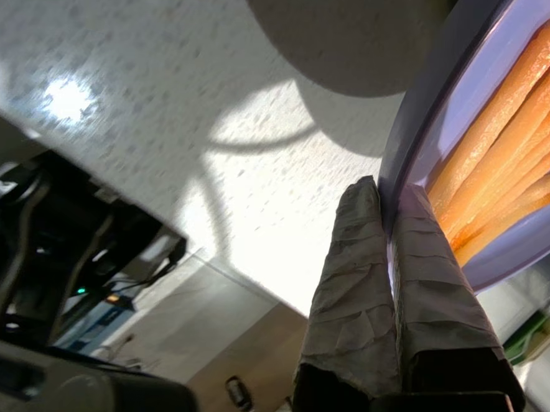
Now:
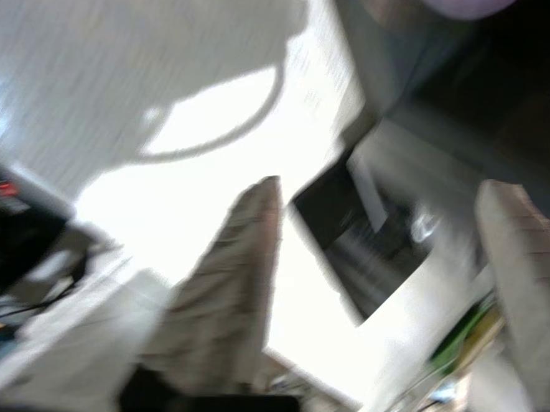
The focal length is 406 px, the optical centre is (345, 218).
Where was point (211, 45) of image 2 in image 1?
[335, 137]
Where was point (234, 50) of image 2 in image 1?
[354, 137]
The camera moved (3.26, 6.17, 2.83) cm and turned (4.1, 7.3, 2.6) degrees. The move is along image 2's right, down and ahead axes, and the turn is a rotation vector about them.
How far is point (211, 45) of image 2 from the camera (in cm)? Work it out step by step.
Match in image 1: (335, 137)
Lens distortion: small
With the camera's turn undone = (335, 137) rotated by (-4.1, -7.3, -2.6) degrees = (280, 168)
Shift in y = 168 − 45 = 123 px
Pixels from centre = 168 − 218 = -50 px
Depth = (focal length × move down − pixels from centre × move ahead) / shift = (406 × 6.17 − (-50) × 2.83) / 123 = (2505.02 − (-141.5)) / 123 = 2646.52 / 123 = 21.5 cm
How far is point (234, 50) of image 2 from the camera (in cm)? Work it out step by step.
Match in image 1: (354, 137)
Lens distortion: small
With the camera's turn undone = (354, 137) rotated by (-4.1, -7.3, -2.6) degrees = (299, 167)
Shift in y = 167 − 50 = 117 px
Pixels from centre = 167 − 218 = -51 px
Depth = (focal length × move down − pixels from centre × move ahead) / shift = (406 × 6.17 − (-51) × 2.83) / 117 = (2505.02 − (-144.33)) / 117 = 2649.35 / 117 = 22.6 cm
